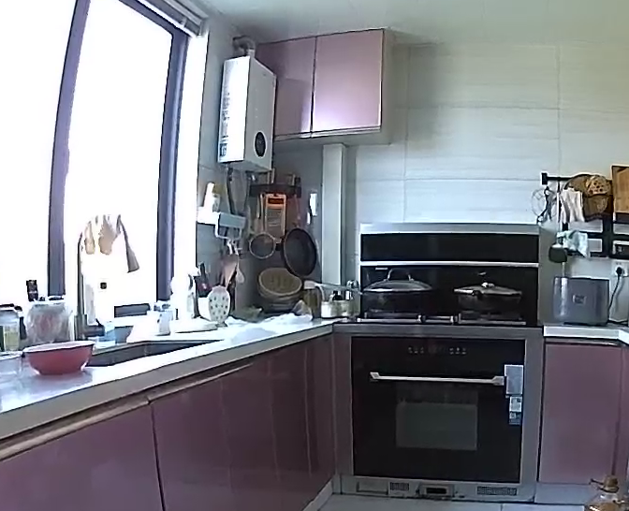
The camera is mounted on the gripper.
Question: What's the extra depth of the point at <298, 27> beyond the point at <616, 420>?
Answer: 0.7m.

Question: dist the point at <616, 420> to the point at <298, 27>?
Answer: 2.4m.

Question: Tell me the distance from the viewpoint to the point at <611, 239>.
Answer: 2.5m.

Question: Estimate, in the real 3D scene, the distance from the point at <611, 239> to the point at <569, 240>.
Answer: 0.2m.

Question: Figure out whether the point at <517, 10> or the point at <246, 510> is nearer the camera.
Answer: The point at <246, 510>.

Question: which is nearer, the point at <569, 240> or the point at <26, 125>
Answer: The point at <26, 125>.

